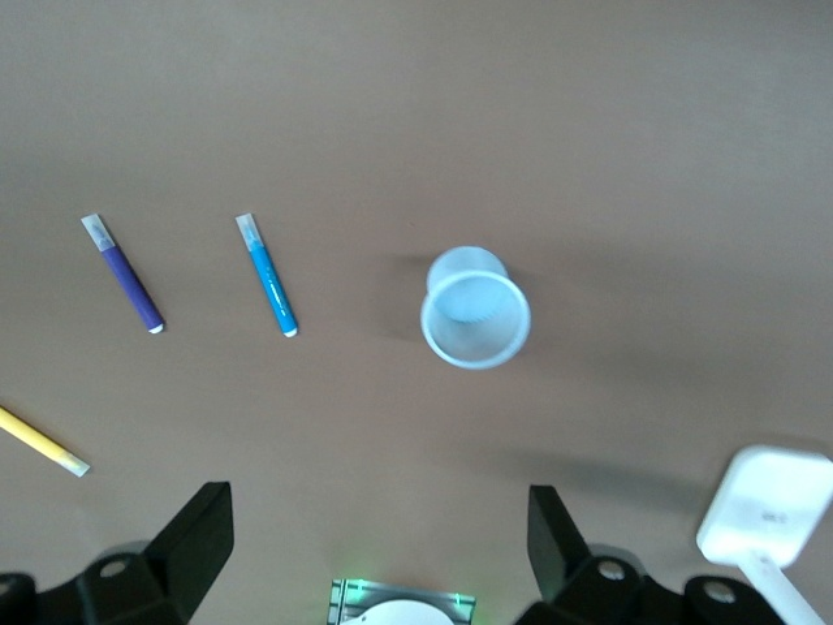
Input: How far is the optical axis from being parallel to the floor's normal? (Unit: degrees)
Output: 21°.
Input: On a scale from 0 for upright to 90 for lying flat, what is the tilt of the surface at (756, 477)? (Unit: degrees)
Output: 85°.
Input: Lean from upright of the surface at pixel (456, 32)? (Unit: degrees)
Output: 90°.
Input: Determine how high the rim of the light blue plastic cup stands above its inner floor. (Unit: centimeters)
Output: 8.9 centimeters.
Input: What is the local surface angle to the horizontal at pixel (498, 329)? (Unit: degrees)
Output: 88°.
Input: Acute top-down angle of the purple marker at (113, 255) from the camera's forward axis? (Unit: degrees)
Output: 27°.
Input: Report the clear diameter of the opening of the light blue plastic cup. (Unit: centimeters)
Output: 8.3 centimeters.
